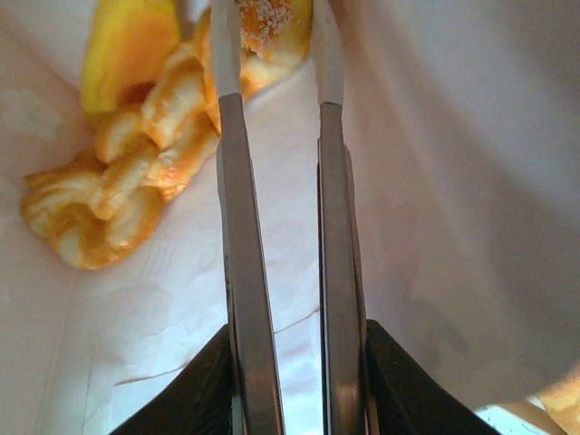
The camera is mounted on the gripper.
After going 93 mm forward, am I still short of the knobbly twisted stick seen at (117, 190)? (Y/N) Y
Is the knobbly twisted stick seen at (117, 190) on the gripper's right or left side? Left
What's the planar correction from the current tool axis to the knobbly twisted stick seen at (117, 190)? 138 mm left, then 30 mm down
